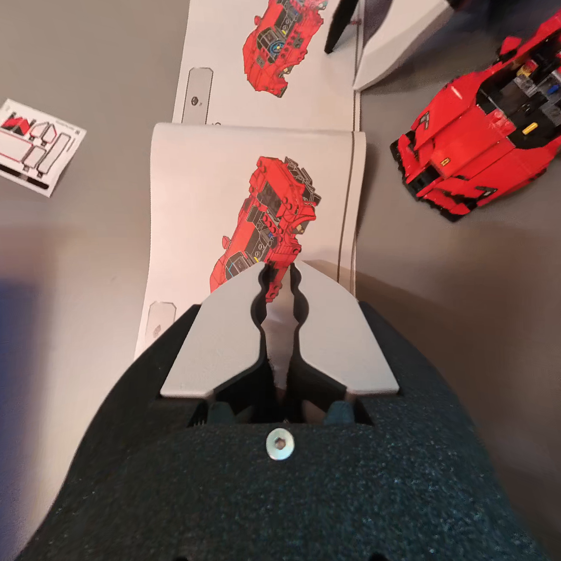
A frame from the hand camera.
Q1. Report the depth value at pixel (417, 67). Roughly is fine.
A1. 16 cm.

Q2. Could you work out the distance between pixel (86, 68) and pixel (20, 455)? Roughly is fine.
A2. 26 cm.

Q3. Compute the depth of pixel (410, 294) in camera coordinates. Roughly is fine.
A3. 15 cm.

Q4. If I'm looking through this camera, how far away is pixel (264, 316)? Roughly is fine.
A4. 11 cm.

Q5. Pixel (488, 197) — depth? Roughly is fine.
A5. 13 cm.

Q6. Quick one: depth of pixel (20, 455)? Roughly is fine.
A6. 14 cm.

